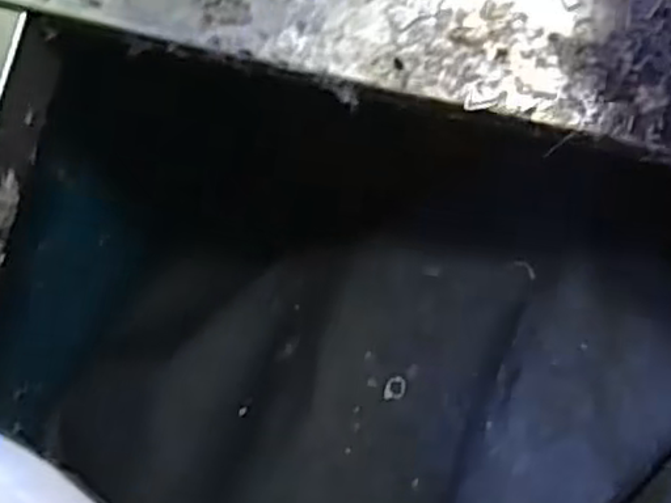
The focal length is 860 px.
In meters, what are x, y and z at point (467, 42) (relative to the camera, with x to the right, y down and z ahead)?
(0.055, -0.087, 0.353)

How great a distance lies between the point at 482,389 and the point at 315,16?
0.220 meters

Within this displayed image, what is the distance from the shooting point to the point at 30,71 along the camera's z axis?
0.402 metres

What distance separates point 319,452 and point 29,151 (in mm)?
233

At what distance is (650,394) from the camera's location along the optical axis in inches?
16.85

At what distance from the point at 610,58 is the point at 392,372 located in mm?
240

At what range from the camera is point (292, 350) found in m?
0.547

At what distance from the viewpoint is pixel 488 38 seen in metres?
0.352

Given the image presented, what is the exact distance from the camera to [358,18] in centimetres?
36.0

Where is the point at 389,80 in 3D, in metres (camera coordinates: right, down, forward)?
(0.023, -0.072, 0.355)

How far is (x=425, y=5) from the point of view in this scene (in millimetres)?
358

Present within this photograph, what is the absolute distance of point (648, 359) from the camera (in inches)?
17.32

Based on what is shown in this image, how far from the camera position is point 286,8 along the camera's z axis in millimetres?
365

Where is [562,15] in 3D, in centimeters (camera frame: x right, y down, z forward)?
(9.5, -9.8, 34.8)

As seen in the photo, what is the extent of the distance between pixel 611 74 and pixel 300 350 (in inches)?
10.88

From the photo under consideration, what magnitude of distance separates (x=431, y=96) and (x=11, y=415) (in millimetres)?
380

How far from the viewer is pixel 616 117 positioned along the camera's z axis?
34.2cm
